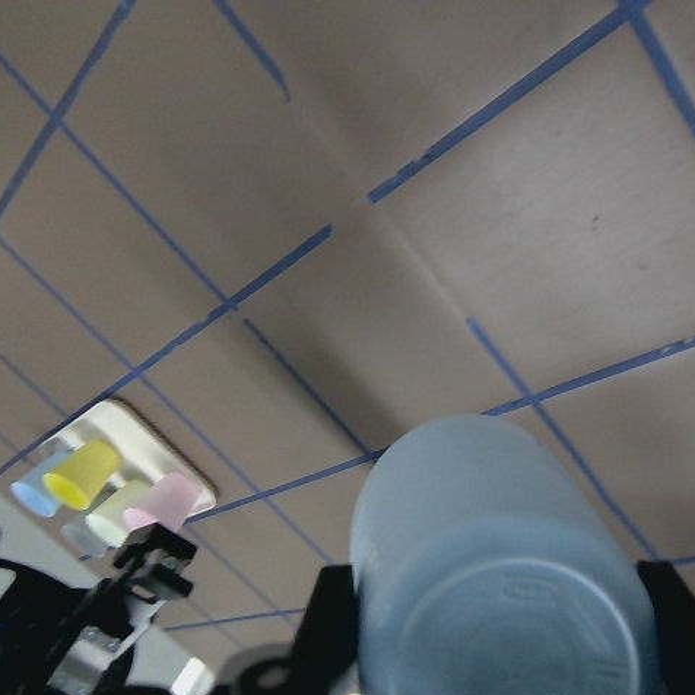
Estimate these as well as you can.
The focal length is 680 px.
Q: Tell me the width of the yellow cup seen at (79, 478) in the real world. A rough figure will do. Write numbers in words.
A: Seven centimetres
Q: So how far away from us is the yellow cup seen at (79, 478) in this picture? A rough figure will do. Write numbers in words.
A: Ninety-nine centimetres
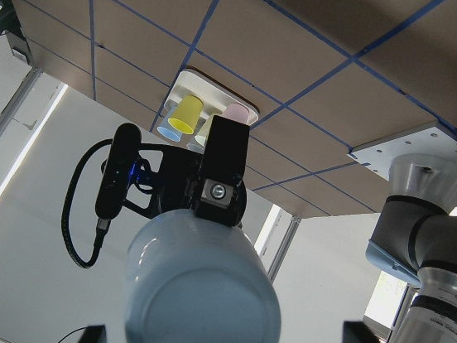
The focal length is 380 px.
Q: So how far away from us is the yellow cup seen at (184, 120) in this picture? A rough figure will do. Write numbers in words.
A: One hundred two centimetres
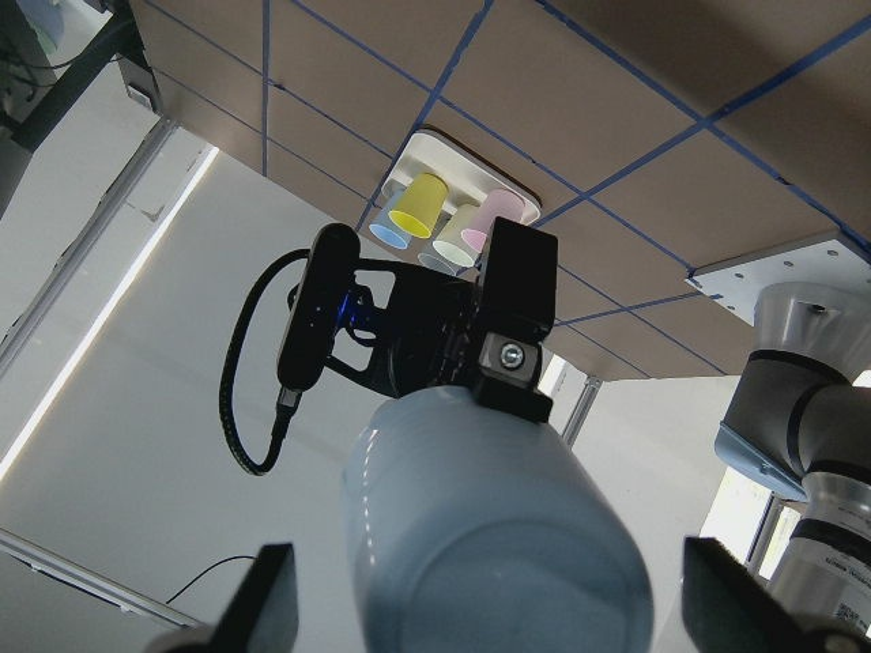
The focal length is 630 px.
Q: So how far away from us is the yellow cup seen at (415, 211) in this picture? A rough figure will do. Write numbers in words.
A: One hundred centimetres
